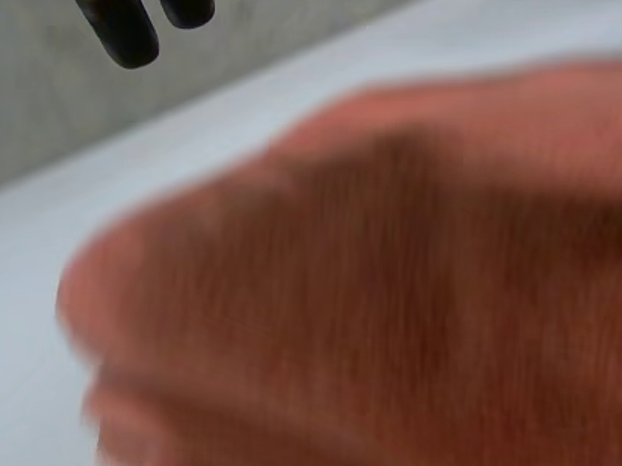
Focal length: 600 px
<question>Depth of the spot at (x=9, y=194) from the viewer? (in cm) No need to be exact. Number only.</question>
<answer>58</answer>
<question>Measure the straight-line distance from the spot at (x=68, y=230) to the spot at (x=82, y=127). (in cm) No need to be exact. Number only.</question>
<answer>25</answer>
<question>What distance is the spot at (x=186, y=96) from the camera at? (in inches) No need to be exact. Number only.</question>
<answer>26</answer>
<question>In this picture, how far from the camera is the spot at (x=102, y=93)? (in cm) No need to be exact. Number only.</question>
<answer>63</answer>
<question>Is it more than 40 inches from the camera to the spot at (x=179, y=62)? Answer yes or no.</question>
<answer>no</answer>
